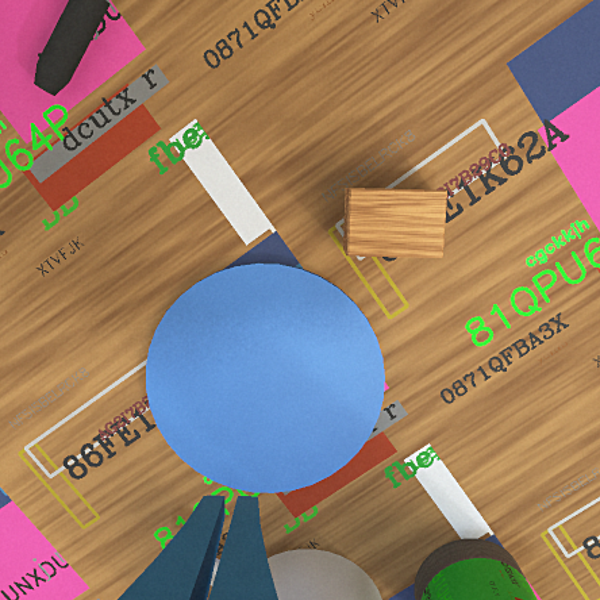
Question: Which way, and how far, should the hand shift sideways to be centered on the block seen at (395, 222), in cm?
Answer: 4.8 centimetres to the right

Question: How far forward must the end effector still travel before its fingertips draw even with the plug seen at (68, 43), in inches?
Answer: 4.0 inches

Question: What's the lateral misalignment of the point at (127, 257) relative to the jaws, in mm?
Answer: 53 millimetres to the left

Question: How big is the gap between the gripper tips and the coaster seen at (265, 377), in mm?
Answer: 108 millimetres

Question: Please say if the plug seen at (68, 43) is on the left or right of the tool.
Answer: left

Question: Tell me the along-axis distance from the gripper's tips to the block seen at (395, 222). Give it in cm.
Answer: 8.5 centimetres

